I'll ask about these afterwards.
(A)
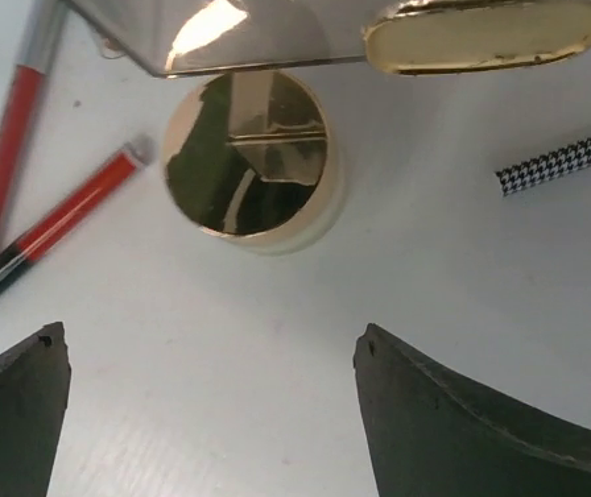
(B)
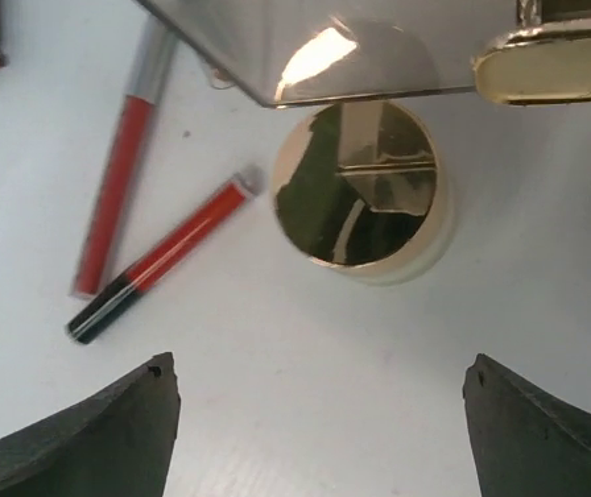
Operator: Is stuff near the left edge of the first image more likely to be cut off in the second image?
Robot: No
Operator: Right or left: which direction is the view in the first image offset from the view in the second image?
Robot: Right
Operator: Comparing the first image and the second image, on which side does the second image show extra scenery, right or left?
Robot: Left
